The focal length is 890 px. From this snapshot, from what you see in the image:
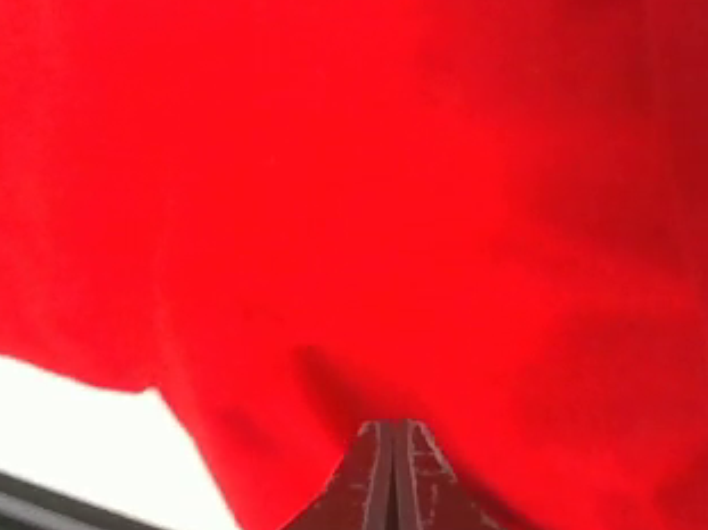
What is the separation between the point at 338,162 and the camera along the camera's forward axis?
0.216m

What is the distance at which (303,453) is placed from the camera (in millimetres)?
252

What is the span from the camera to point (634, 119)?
0.176 metres

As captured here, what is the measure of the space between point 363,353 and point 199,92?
79mm

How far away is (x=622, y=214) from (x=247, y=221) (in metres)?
0.099

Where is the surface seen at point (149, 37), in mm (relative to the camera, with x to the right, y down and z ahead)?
(-51, -57, 228)

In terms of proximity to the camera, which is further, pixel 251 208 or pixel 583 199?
pixel 251 208

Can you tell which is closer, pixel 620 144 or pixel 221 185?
pixel 620 144

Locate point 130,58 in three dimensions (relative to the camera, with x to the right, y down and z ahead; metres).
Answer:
(-0.057, -0.053, 0.233)

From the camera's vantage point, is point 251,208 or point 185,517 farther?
point 185,517

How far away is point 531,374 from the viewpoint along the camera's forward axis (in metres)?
0.209

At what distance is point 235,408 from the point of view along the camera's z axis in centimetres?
25.8

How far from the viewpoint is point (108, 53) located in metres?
0.236

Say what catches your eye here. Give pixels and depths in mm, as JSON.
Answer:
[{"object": "red cloth", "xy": [422, 121], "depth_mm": 200}]

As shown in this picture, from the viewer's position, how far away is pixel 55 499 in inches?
14.26

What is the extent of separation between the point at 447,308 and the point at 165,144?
0.088 metres

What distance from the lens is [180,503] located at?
319mm

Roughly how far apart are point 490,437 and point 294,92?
0.319 feet
